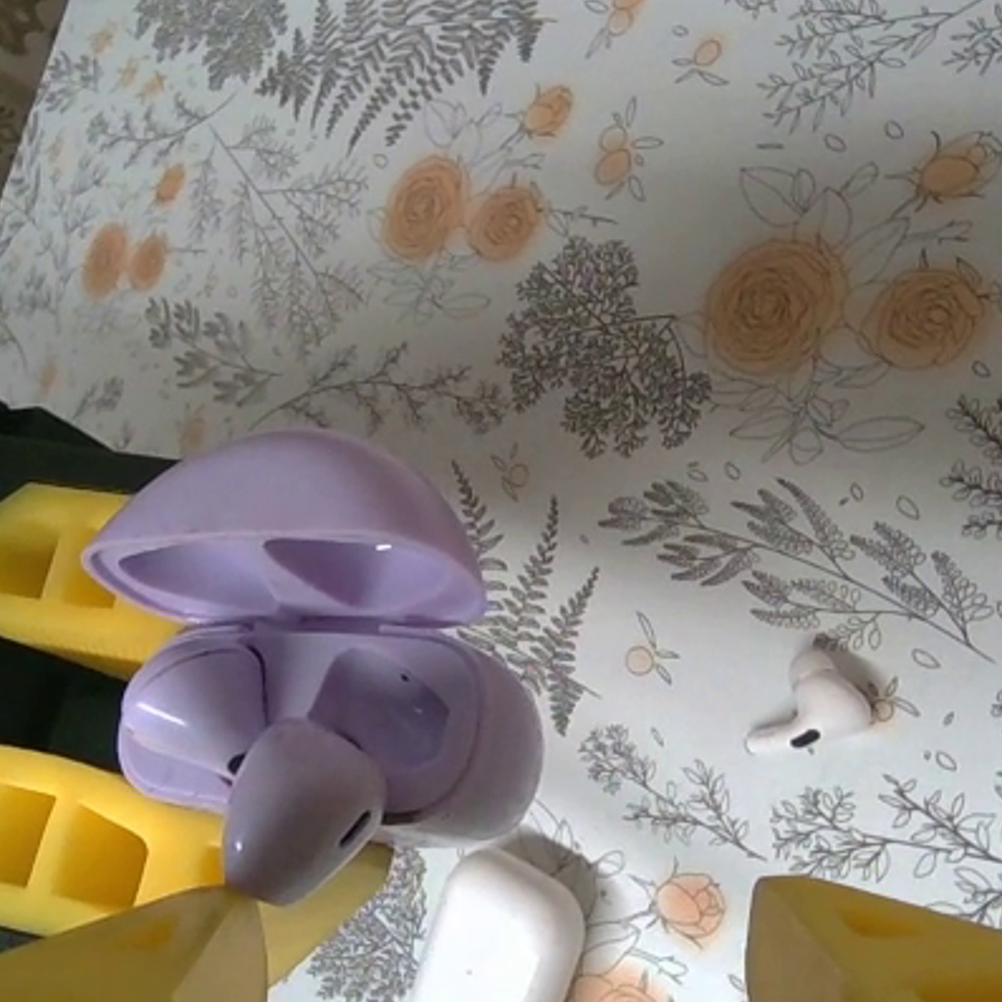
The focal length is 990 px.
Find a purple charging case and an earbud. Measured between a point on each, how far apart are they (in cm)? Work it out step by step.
Purple charging case: pixel (316, 713), depth ≈ 10.3 cm
Earbud: pixel (831, 713), depth ≈ 22.8 cm
Offset in the image plane ≈ 9.9 cm
Depth offset = 22.8 - 10.3 = 12.5 cm
Total distance = √(offset in the image plane² + depth offset²) = √(9.9² + 12.5²) = 15.9 cm
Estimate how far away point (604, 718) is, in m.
0.28
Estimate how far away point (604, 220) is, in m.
0.31
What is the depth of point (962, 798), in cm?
22.1
